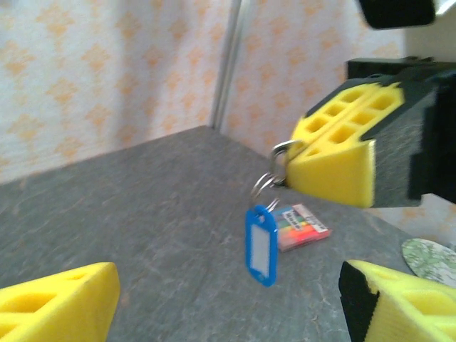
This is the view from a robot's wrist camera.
Question: With 3.3cm more along my pointing direction, would I still be short of the blue tag? (Y/N)
Answer: Y

